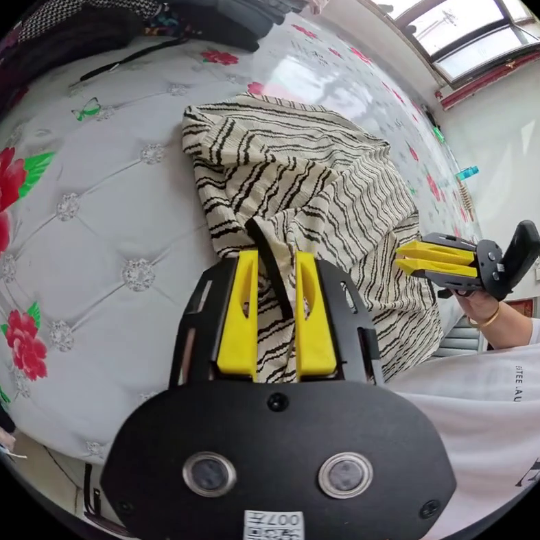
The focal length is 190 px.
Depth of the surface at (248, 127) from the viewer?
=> 0.263 m
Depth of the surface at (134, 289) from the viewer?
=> 0.188 m
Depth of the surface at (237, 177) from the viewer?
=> 0.219 m
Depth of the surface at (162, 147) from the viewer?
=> 0.212 m
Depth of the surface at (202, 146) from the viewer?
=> 0.190 m
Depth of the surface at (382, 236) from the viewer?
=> 0.348 m
